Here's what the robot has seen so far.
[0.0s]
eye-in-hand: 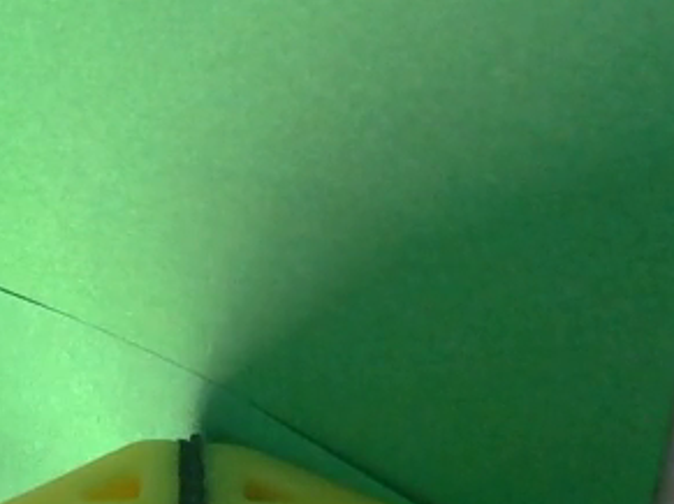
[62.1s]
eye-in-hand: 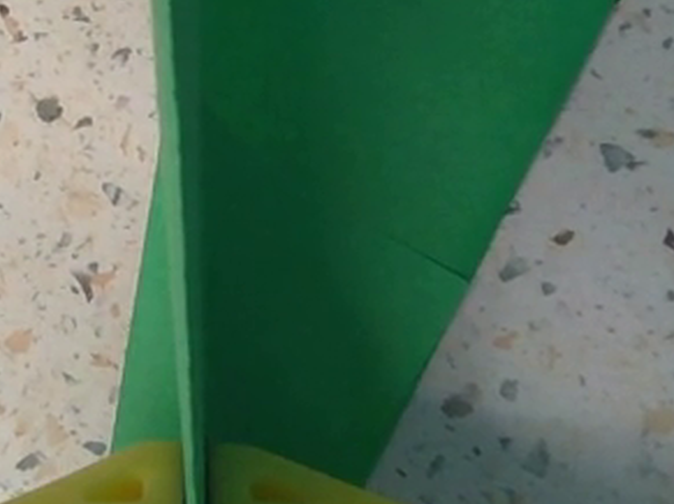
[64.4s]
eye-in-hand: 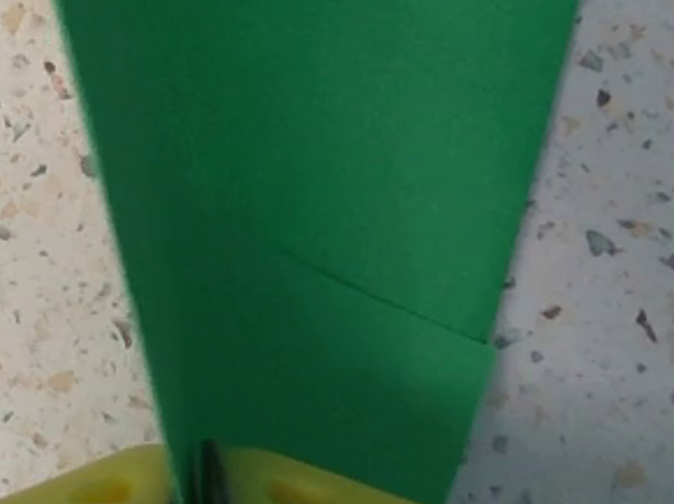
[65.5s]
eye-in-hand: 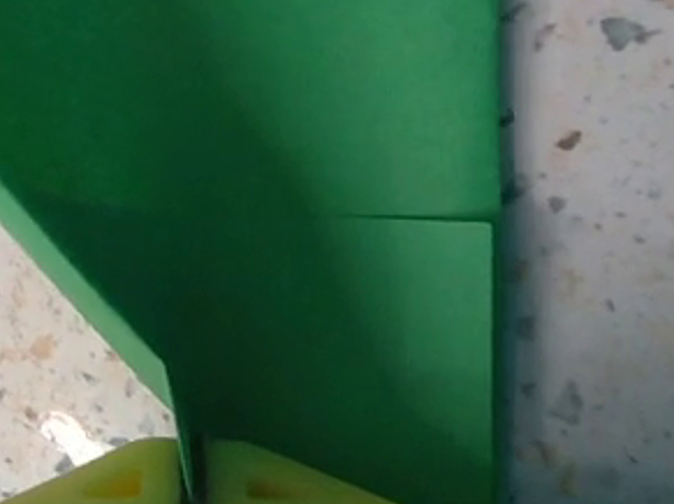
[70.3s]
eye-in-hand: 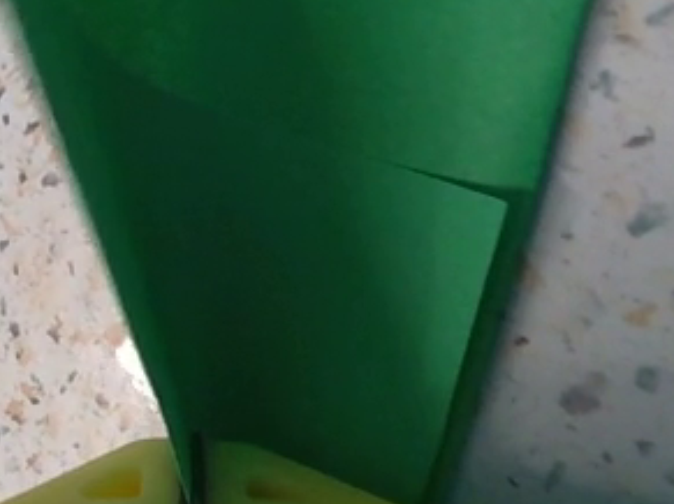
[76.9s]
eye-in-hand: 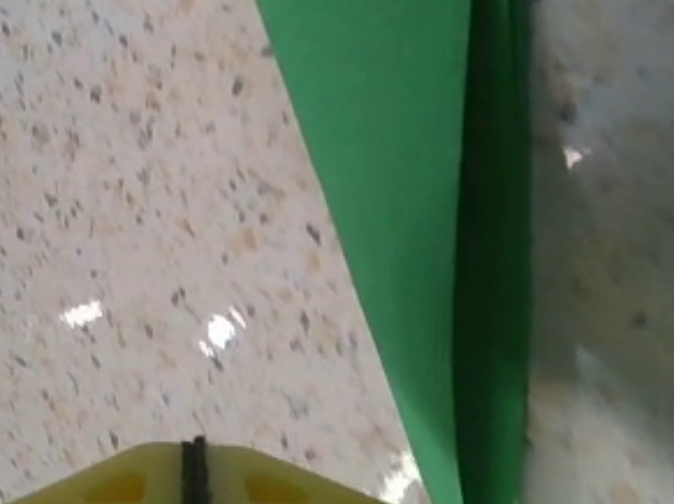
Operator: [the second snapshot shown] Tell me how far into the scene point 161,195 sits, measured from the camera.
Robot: The depth is 0.113 meters.
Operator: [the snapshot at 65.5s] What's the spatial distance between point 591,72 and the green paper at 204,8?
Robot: ~0.042 meters
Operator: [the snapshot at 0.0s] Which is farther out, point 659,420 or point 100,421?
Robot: Probably point 100,421.
